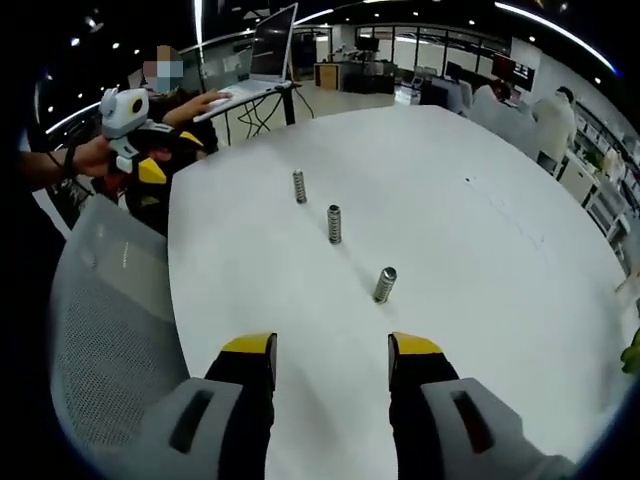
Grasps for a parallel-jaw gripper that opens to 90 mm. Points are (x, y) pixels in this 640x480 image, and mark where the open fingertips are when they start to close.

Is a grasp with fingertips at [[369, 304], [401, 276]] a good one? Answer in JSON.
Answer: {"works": true}

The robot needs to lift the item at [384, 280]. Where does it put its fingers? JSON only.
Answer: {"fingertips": [[367, 281], [400, 294]]}

